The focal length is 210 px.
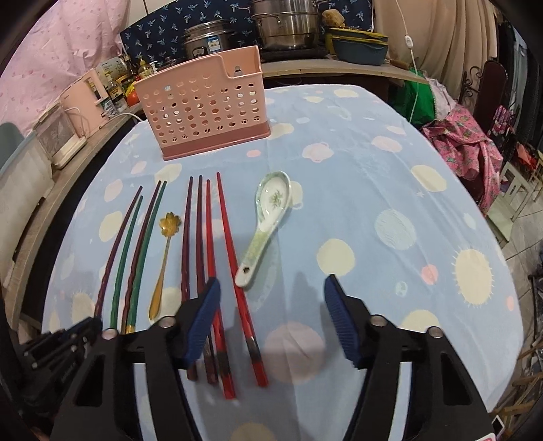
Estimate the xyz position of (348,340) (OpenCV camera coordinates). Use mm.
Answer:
(31, 46, 73)

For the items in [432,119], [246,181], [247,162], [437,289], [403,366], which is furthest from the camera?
[432,119]

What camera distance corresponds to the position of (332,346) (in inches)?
5.25

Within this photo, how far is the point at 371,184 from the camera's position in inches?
8.54

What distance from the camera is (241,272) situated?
16.9 centimetres

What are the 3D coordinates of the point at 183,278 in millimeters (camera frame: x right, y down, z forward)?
(-81, 46, 176)

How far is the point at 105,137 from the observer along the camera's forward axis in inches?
16.17

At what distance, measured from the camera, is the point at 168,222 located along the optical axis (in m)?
0.21

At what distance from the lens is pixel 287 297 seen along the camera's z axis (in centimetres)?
16.1

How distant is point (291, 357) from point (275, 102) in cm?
44.3

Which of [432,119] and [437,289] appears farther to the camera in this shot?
[432,119]

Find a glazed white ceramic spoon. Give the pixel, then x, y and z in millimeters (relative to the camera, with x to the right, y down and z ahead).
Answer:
(268, 221), at (-4, -7, 201)

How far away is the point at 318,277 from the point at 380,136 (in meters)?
0.25

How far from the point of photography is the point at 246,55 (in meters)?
0.24

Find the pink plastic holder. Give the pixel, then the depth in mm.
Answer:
(204, 119), 263 mm

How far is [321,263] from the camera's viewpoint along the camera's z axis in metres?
0.17

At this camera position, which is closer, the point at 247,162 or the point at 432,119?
the point at 247,162

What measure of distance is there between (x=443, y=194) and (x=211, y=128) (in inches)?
13.08

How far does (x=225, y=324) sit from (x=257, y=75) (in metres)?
0.29
